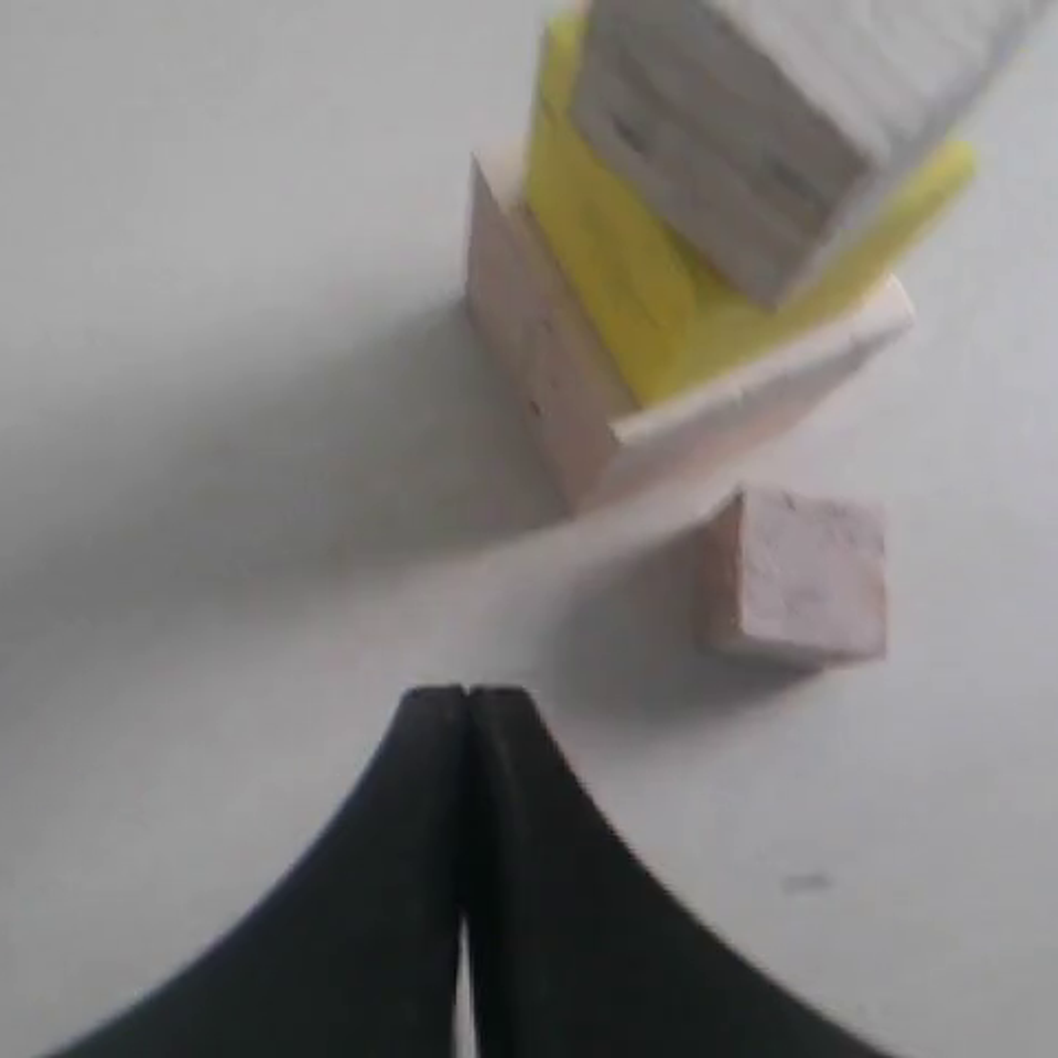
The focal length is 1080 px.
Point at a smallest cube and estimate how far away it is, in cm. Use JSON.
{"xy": [794, 563], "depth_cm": 27.9}
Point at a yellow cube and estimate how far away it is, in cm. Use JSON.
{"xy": [673, 325], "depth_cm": 21.3}
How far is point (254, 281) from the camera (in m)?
0.332
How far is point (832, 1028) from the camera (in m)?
0.062
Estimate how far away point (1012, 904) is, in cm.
30.2
